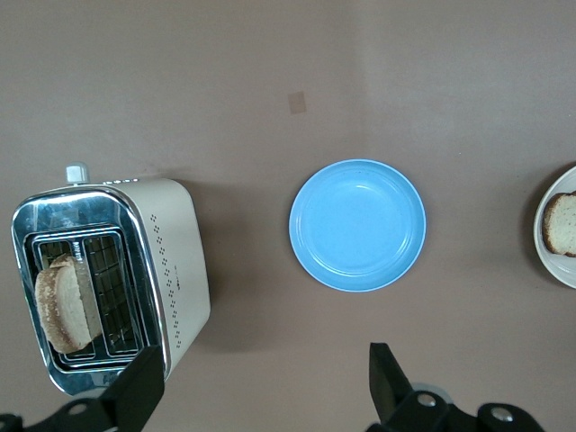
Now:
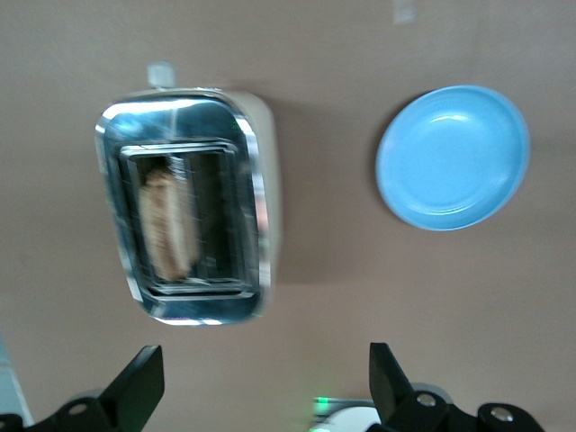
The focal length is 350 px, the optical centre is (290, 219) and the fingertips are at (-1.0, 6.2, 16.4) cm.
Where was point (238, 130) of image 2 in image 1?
[125, 216]
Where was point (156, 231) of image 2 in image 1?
[47, 309]
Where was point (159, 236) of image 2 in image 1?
[50, 313]
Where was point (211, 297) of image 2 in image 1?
[115, 368]
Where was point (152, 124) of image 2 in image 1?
[54, 216]
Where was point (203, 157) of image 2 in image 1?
[101, 240]
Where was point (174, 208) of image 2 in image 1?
[69, 286]
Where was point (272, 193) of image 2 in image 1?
[185, 266]
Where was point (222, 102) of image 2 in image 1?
[110, 194]
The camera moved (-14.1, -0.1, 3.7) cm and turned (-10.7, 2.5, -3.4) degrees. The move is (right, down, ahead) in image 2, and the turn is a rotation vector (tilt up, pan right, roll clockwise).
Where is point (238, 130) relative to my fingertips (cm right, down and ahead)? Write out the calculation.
Match in image 1: (125, 216)
Lens distortion: small
Corrected for the turn = (125, 216) rotated by (10.7, -2.5, 3.4) degrees = (104, 138)
Shift in x = 104 − 238 = -134 px
Pixels from centre = 104 − 290 = -186 px
Depth = (focal length × move right − pixels from centre × move ahead) ÷ shift = (350 × (-14.1) − (-186) × 3.7) ÷ (-134) = (-4935 − (-688.2)) ÷ (-134) = -4246.8 ÷ (-134) = 31.7 cm
Right of the camera = (x − centre x) × depth ÷ focal length = (238 − 290) × 31.7 ÷ 350 = -4.7 cm
Down from the camera = (y − centre y) × depth ÷ focal length = (130 − 219) × 31.7 ÷ 350 = -8.1 cm
Offset = (right, down, depth) − fingertips = (-4.7, -8.1, 31.7) − (-1.0, 6.2, 16.4) = (-3.7, -14.3, 15.3) cm
Between the fingers? no
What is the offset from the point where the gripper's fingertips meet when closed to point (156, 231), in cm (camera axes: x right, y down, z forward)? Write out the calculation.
Match in image 1: (47, 309)
Lens distortion: small
Corrected for the turn = (47, 309) rotated by (10.7, -2.5, 3.4) degrees = (27, 229)
Shift in x = 27 − 156 = -129 px
Pixels from centre = 27 − 290 = -263 px
Depth = (focal length × move right − pixels from centre × move ahead) ÷ shift = (350 × (-14.1) − (-263) × 3.7) ÷ (-129) = (-4935 − (-973.1)) ÷ (-129) = -3961.9 ÷ (-129) = 30.7 cm
Right of the camera = (x − centre x) × depth ÷ focal length = (156 − 290) × 30.7 ÷ 350 = -11.8 cm
Down from the camera = (y − centre y) × depth ÷ focal length = (231 − 219) × 30.7 ÷ 350 = 1.1 cm
Offset = (right, down, depth) − fingertips = (-11.8, 1.1, 30.7) − (-1.0, 6.2, 16.4) = (-10.8, -5.1, 14.3) cm
Between the fingers? no
